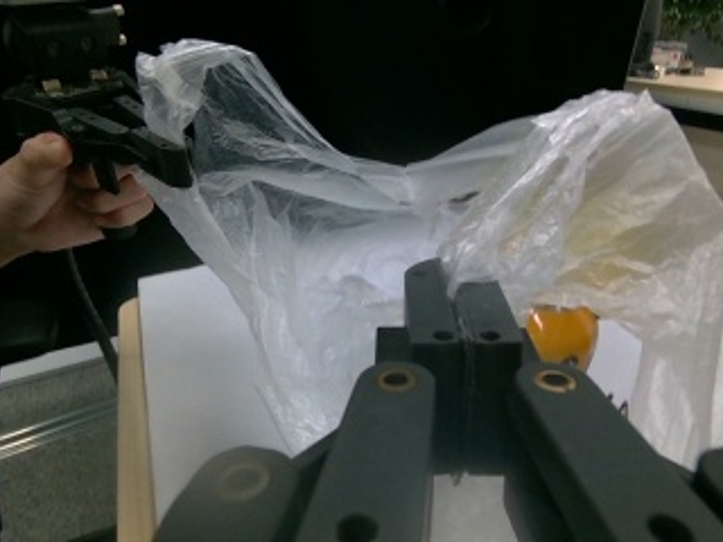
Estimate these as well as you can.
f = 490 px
1. Nearer to camera: the point at <439, 114>, or the point at <523, 290>?
point at <523, 290>
2. the point at <712, 276> vs the point at <419, 57>, which is further away
point at <419, 57>
3. what depth is the point at <547, 240> at
Use m.
0.111
4. Does the point at <224, 403> lie farther from the camera than the point at <64, 68>? Return a boolean.
true
5. Tell me the distance between the point at <419, 57> and the point at <64, 68>. Use m.
1.244
6. Please determine how far apart the point at <439, 114> and the point at <547, 240> are. Use m.
1.482
7. Not the pixel distance, the real one: how far is the point at <523, 290> from the point at <712, 276>? Use m.
0.060
